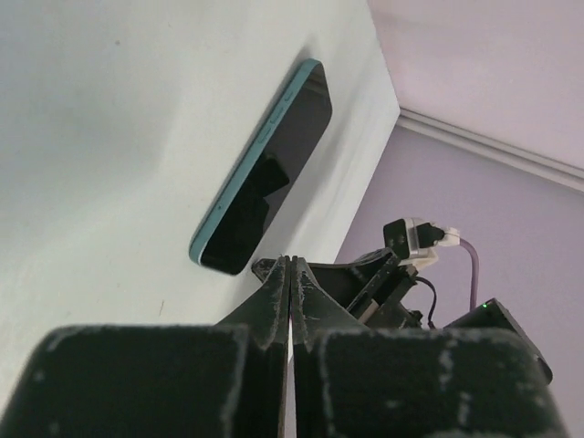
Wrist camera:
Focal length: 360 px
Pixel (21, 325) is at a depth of 11.4 cm.
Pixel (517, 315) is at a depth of 58.4 cm.
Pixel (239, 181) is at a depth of 19.6 cm.
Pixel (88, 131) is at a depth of 10.5 cm.
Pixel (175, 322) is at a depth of 20.6 cm.
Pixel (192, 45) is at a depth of 12.6 cm.
